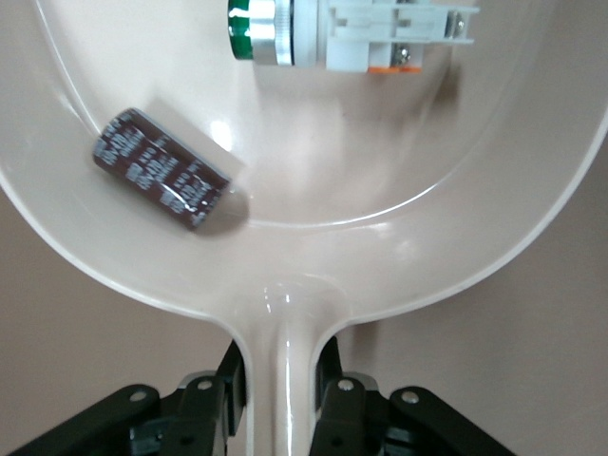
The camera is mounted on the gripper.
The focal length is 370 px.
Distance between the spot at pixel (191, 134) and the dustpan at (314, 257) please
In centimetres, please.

8.2

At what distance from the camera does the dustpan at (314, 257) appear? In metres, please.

0.167

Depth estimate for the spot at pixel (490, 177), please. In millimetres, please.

150

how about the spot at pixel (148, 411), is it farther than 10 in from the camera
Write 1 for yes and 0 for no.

0

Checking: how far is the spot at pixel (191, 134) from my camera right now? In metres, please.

0.173

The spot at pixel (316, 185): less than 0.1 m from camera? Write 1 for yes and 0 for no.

0

